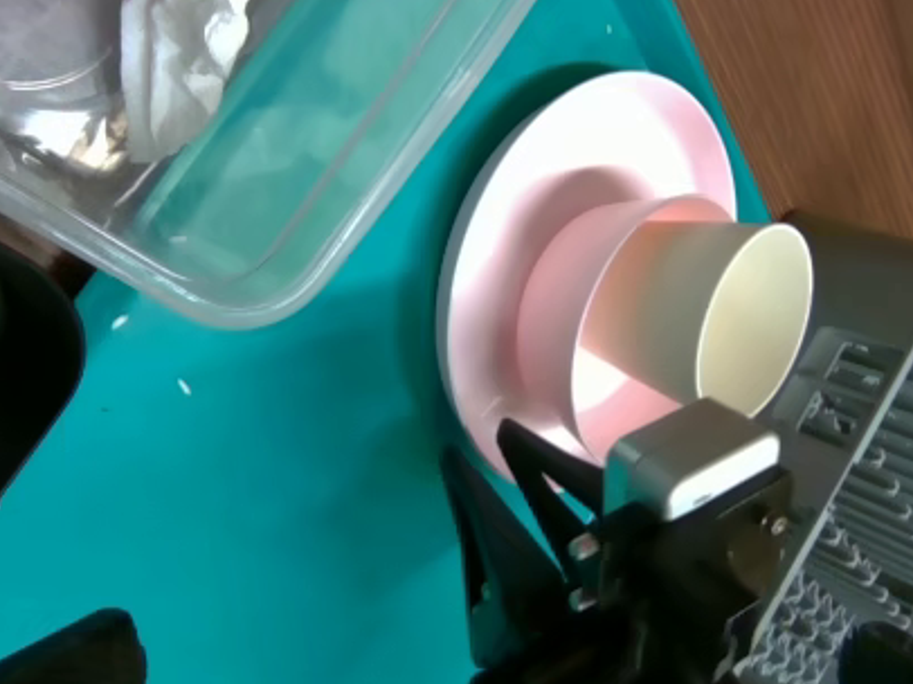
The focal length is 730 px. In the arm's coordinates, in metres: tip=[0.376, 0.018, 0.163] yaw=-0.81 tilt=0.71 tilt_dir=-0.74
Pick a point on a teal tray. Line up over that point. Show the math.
Teal tray: pixel (226, 509)
Spot straight below the gripper: (114, 325)
Offset right in the image ≈ 0.024 m
Offset up in the image ≈ -0.075 m
Image right, in the arm's axes = (cos(yaw), sin(yaw)) = (cos(-0.81), sin(-0.81)) = (0.689, -0.724)
Image up, in the arm's axes = (-sin(yaw), cos(yaw)) = (0.724, 0.689)
Move = offset right * image right + offset up * image up = 0.024 * (0.689, -0.724) + (-0.075) * (0.724, 0.689) = (-0.038, -0.069) m
Goal = tip + move = (0.376, 0.018) + (-0.038, -0.069) = (0.338, -0.051) m
Length of the move = sqrt((-0.038)^2 + (-0.069)^2) = 0.079 m
Lined up before moving (within 0.02 m)? 0.079 >= 0.02, so no
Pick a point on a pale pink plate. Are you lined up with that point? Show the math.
Pale pink plate: pixel (619, 142)
Spot straight below the gripper: (114, 325)
Offset right in the image ≈ 0.202 m
Offset up in the image ≈ 0.041 m
Image right, in the arm's axes = (cos(yaw), sin(yaw)) = (cos(-0.81), sin(-0.81)) = (0.689, -0.724)
Image up, in the arm's axes = (-sin(yaw), cos(yaw)) = (0.724, 0.689)
Move = offset right * image right + offset up * image up = 0.202 * (0.689, -0.724) + 0.041 * (0.724, 0.689) = (0.169, -0.118) m
Goal = tip + move = (0.376, 0.018) + (0.169, -0.118) = (0.545, -0.100) m
Length of the move = sqrt(0.169^2 + (-0.118)^2) = 0.206 m
Lined up (within 0.02 m)? 0.206 >= 0.02, so no
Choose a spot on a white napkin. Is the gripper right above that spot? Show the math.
White napkin: pixel (185, 21)
Spot straight below the gripper: (114, 325)
Offset right in the image ≈ 0.020 m
Offset up in the image ≈ 0.079 m
Image right, in the arm's axes = (cos(yaw), sin(yaw)) = (cos(-0.81), sin(-0.81)) = (0.689, -0.724)
Image up, in the arm's axes = (-sin(yaw), cos(yaw)) = (0.724, 0.689)
Move = offset right * image right + offset up * image up = 0.020 * (0.689, -0.724) + 0.079 * (0.724, 0.689) = (0.071, 0.040) m
Goal = tip + move = (0.376, 0.018) + (0.071, 0.040) = (0.447, 0.058) m
Length of the move = sqrt(0.071^2 + 0.040^2) = 0.081 m
Lined up (within 0.02 m)? 0.081 >= 0.02, so no
